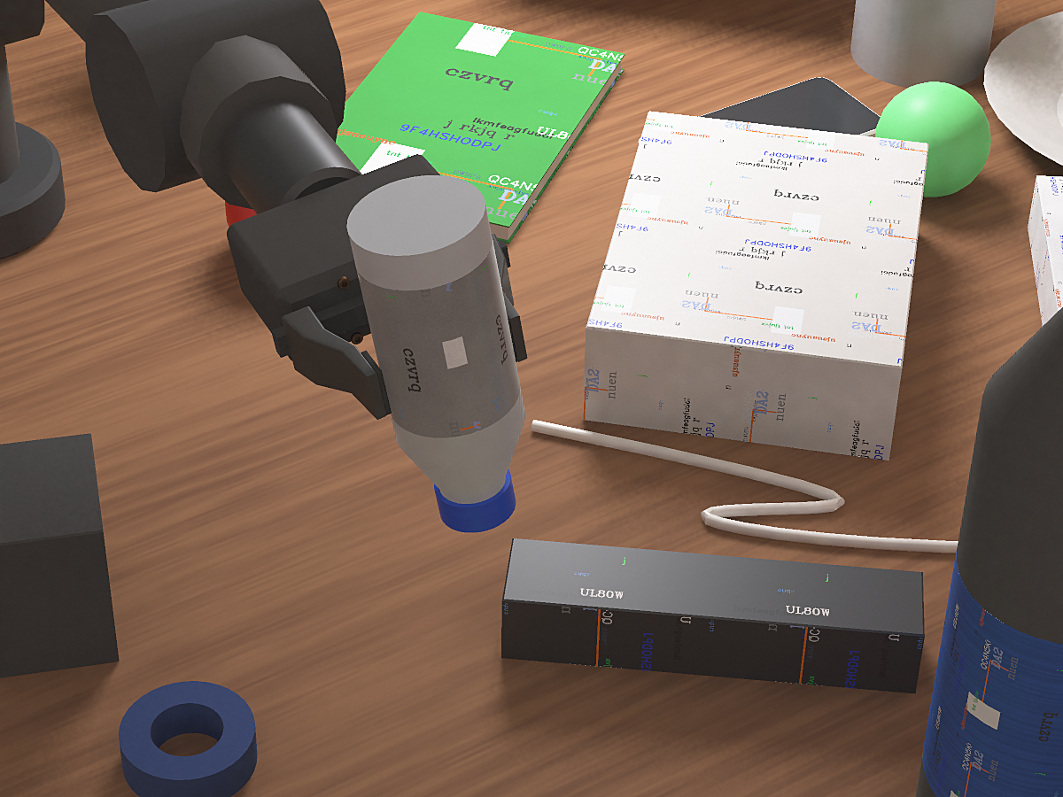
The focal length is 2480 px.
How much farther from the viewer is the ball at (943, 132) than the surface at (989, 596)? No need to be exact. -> 46 centimeters more distance.
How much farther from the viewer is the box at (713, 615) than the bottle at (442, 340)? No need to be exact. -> 24 centimeters more distance.
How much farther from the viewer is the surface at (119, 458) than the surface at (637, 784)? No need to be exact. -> 17 centimeters more distance.
